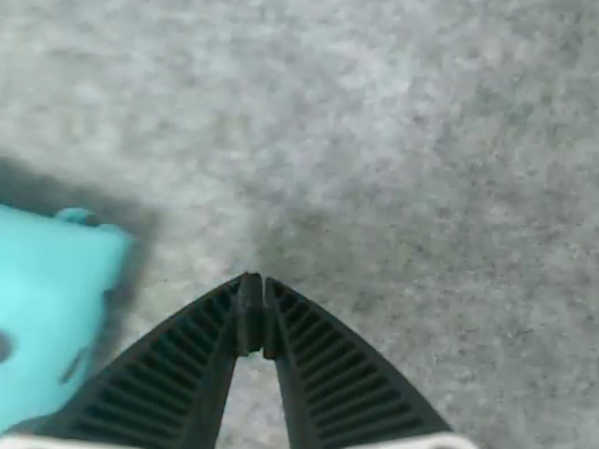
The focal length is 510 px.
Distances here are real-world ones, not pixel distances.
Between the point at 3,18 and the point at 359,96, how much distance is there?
0.081 m

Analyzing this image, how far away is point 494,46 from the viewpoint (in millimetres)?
123

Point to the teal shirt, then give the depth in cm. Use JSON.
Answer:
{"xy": [2, 318], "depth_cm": 10.8}

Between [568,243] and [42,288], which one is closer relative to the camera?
[42,288]

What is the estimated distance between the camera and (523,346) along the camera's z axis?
14.4 cm

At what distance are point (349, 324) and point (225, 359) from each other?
0.133 ft

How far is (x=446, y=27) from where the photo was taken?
12.1 centimetres

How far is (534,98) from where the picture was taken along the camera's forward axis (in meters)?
0.128

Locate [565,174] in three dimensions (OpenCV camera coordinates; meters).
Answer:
(0.069, -0.013, 0.133)

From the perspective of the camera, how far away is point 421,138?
0.127 meters

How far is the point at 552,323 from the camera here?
143mm

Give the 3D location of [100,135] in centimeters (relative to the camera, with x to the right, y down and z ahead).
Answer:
(-4.6, -2.1, 11.9)

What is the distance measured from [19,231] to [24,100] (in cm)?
3.0

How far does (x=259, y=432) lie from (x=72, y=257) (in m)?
0.070

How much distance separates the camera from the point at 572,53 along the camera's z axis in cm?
12.6

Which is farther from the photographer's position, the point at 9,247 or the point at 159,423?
the point at 9,247

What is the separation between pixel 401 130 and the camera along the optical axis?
126 millimetres
